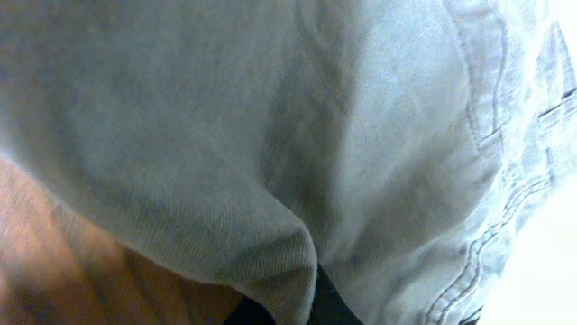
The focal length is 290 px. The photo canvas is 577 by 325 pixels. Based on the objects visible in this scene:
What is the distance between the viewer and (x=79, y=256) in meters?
0.081

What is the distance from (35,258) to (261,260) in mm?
60

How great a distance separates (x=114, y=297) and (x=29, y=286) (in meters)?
0.020

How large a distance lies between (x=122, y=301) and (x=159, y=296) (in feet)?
0.033

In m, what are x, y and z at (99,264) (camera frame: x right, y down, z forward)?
(-0.055, 0.029, 0.083)

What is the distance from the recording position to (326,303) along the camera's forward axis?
0.061 meters

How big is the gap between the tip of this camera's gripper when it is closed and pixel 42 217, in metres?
0.070

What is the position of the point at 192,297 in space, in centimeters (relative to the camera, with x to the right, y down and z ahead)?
(-3.2, 4.3, 9.4)

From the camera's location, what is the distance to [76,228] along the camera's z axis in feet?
0.266

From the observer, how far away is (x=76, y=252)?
0.081 metres

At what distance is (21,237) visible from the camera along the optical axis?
0.245 feet

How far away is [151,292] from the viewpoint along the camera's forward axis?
8.9 centimetres

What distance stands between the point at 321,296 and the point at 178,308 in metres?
0.054

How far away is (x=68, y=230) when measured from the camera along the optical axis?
0.263ft

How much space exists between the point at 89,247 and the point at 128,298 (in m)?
0.019

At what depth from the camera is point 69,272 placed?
80mm

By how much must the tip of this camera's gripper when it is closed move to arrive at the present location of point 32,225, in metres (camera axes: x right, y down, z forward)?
(-0.067, -0.018, -0.019)

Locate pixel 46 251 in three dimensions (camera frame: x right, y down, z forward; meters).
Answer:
(-0.065, 0.023, 0.077)

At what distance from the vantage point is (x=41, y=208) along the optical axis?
3.05 inches
